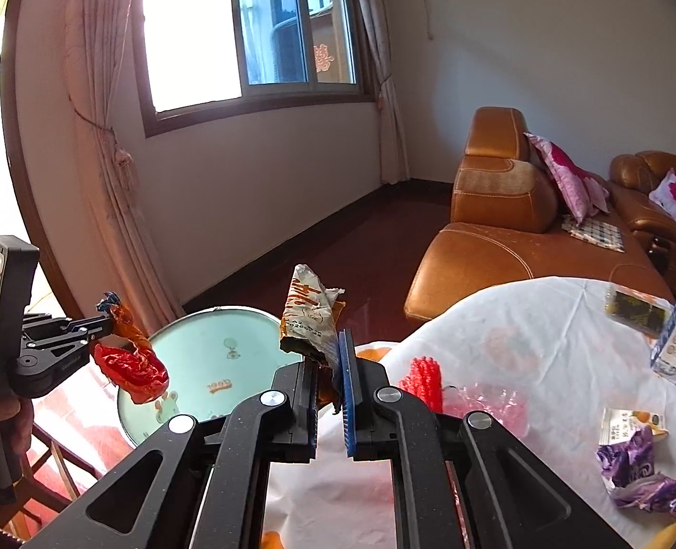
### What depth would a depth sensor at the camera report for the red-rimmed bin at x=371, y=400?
red-rimmed bin not visible

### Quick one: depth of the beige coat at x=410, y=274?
not in frame

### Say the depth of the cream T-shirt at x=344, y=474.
not visible

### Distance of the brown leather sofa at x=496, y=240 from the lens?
around 0.890 m

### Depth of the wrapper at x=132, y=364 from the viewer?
around 0.199 m

